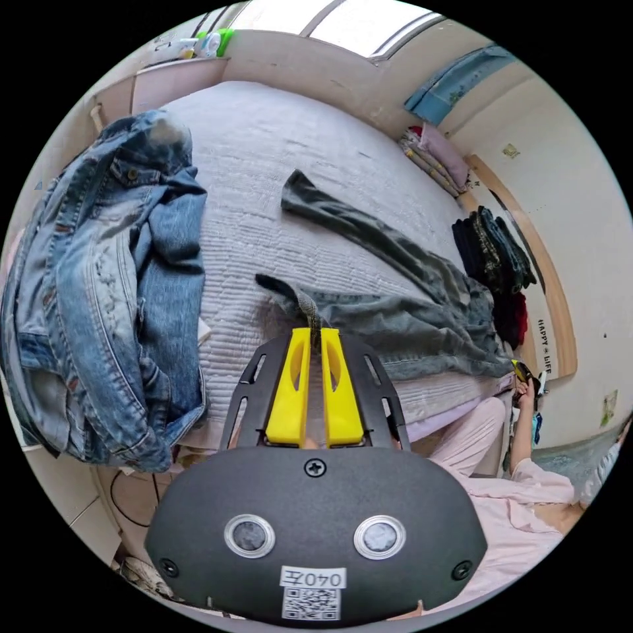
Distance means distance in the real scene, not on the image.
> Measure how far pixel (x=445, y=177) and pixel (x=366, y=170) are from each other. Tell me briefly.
Somewhere around 1337 mm.
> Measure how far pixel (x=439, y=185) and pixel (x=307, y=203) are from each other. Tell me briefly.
Somewhere around 1784 mm.
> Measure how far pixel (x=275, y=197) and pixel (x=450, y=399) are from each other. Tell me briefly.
Somewhere around 708 mm.
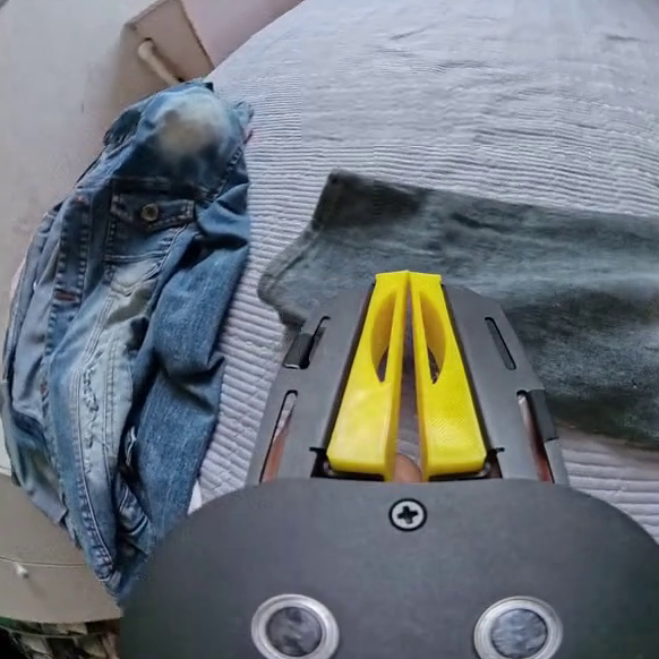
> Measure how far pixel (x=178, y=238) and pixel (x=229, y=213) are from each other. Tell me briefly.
Somewhere around 81 mm.
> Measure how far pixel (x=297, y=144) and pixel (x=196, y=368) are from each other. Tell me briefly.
Somewhere around 345 mm.
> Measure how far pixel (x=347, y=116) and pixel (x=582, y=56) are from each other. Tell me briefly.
Somewhere around 470 mm.
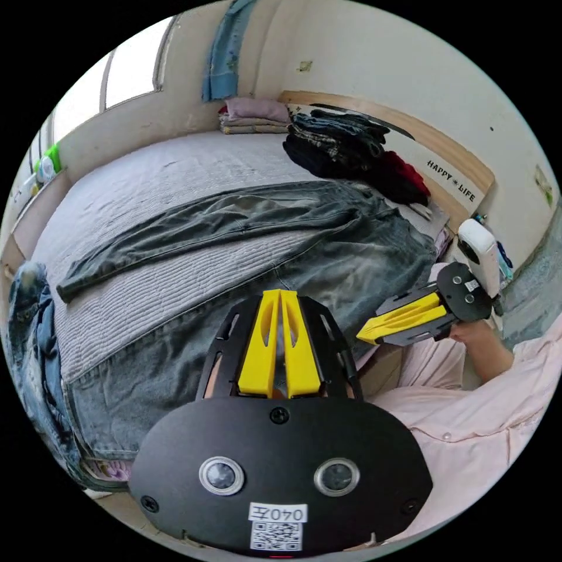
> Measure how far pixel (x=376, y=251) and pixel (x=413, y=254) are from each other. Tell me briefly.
Somewhere around 166 mm.
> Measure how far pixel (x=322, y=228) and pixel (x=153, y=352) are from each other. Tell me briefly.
Somewhere around 448 mm.
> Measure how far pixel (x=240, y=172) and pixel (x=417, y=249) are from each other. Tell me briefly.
Somewhere around 749 mm.
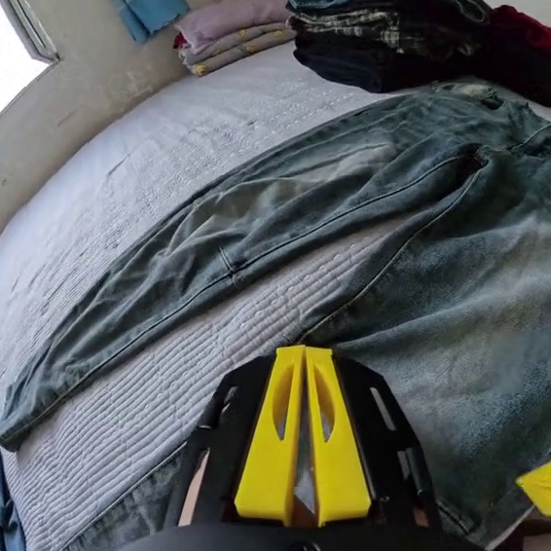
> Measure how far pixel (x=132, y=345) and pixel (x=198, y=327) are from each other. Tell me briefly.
Somewhere around 93 mm.
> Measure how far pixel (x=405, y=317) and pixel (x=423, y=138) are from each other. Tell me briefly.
Somewhere around 309 mm.
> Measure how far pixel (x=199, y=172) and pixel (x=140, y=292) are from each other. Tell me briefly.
Somewhere around 303 mm.
